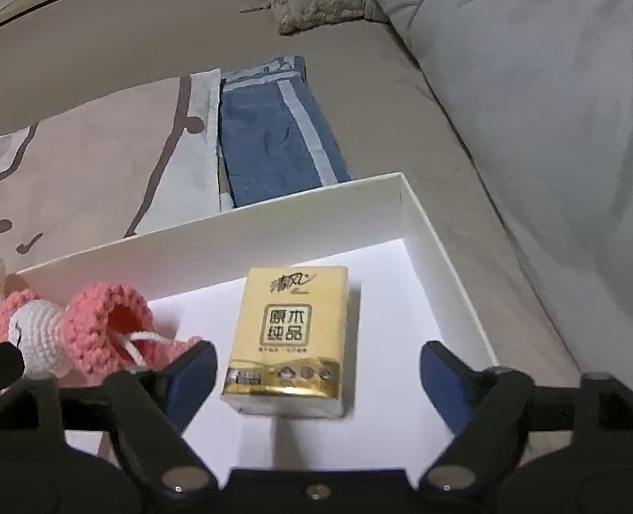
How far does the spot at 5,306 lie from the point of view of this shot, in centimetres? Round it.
Around 20 cm

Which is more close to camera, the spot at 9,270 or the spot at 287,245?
The spot at 287,245

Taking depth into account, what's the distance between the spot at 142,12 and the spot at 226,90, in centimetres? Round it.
Around 34 cm

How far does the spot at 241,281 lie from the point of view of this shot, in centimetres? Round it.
Around 25 cm

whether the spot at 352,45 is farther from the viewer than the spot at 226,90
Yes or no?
Yes

